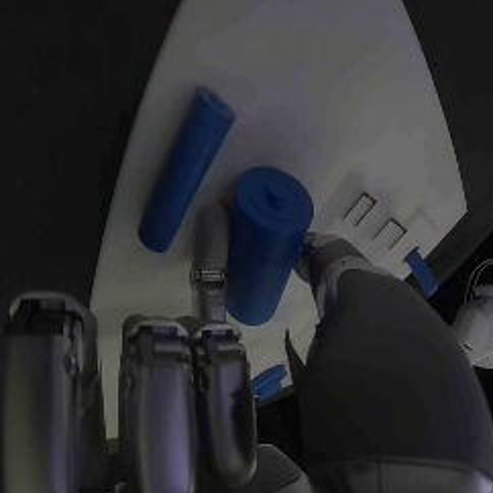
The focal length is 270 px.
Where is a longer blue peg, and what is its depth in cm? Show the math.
Location: (184, 168)
Edge pixels: (145, 245), (218, 99)
Apparent size = √((218 − 145)² + (245 − 99)²) = 163 px
Real size ≈ 4.8 cm
Distance = focal length × real size / apparent size = 270 × 4.8 / 163 = 8.0 cm
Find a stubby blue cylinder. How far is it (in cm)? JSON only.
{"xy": [265, 241], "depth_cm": 10.4}
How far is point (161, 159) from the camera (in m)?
0.092
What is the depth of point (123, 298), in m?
0.132
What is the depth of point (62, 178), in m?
0.081
